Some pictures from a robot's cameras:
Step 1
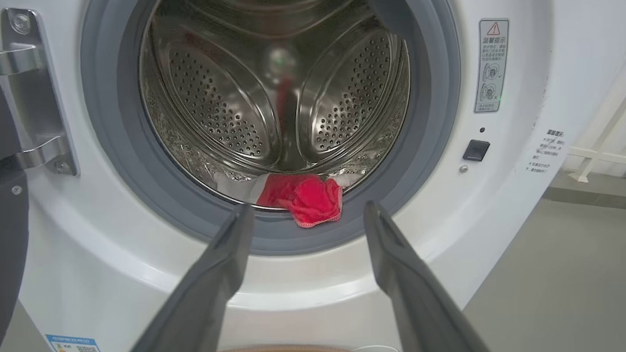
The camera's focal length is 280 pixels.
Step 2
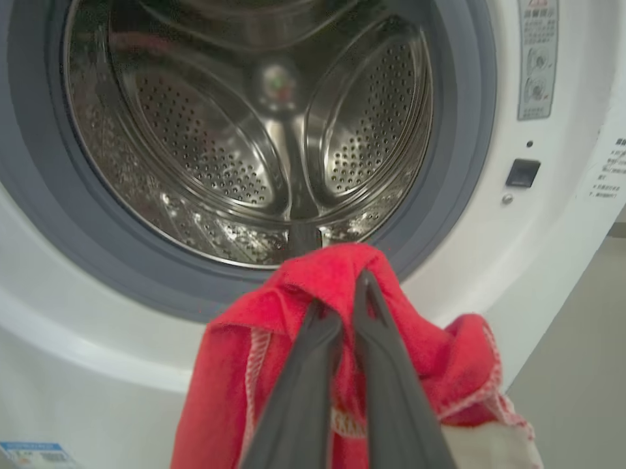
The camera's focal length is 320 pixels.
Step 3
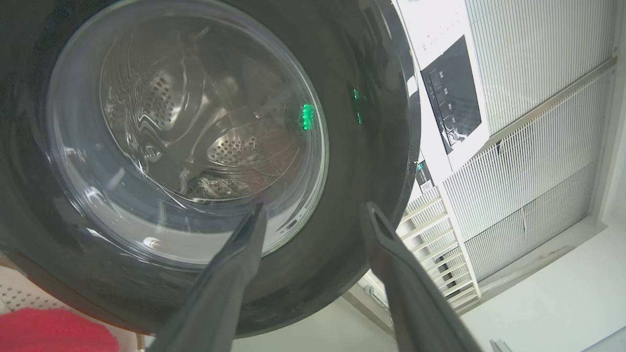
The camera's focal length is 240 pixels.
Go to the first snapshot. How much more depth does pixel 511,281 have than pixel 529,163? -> Relative to the camera, pixel 511,281 is deeper than pixel 529,163 by 61.2 centimeters.
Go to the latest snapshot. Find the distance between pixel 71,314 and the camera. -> The distance between the lens and pixel 71,314 is 34.8 centimeters.
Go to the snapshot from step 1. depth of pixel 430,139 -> Relative to the camera, pixel 430,139 sits at a depth of 28.5 centimeters.
